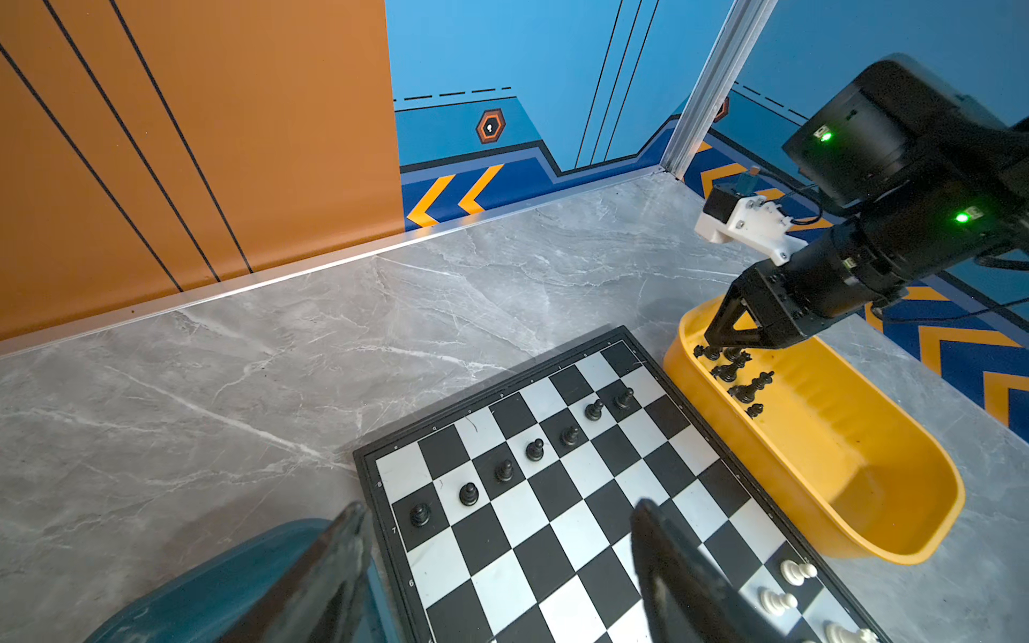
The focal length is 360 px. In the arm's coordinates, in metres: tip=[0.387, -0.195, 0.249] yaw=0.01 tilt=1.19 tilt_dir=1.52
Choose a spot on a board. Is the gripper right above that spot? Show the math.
Board: at (512, 568)
Where the gripper would land: (458, 606)
Gap right in the picture ≈ 0.039 m
Gap up in the picture ≈ 0.022 m
Picture right, in the arm's axes = (cos(yaw), sin(yaw)) = (cos(0.01), sin(0.01)) = (1.000, 0.010)
Picture up, in the arm's axes = (-sin(yaw), cos(yaw)) = (-0.010, 1.000)
Move = gap right · picture right + gap up · picture up = 0.039 · (1.000, 0.010) + 0.022 · (-0.010, 1.000) = (0.039, 0.022) m
Target = tip + move = (0.387, -0.195) + (0.039, 0.022) = (0.426, -0.173) m
Distance to move = √(0.039² + 0.022²) = 0.045 m
Lined up (within 0.02 m)? 0.045 ≥ 0.02, so no
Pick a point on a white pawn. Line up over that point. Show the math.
White pawn: at (795, 572)
Where the gripper would land: (458, 606)
Gap right in the picture ≈ 0.265 m
Gap up in the picture ≈ 0.018 m
Picture right, in the arm's axes = (cos(yaw), sin(yaw)) = (cos(0.01), sin(0.01)) = (1.000, 0.010)
Picture up, in the arm's axes = (-sin(yaw), cos(yaw)) = (-0.010, 1.000)
Move = gap right · picture right + gap up · picture up = 0.265 · (1.000, 0.010) + 0.018 · (-0.010, 1.000) = (0.265, 0.021) m
Target = tip + move = (0.387, -0.195) + (0.265, 0.021) = (0.652, -0.174) m
Distance to move = √(0.265² + 0.021²) = 0.266 m
Already lined up (within 0.02 m)? 0.266 ≥ 0.02, so no
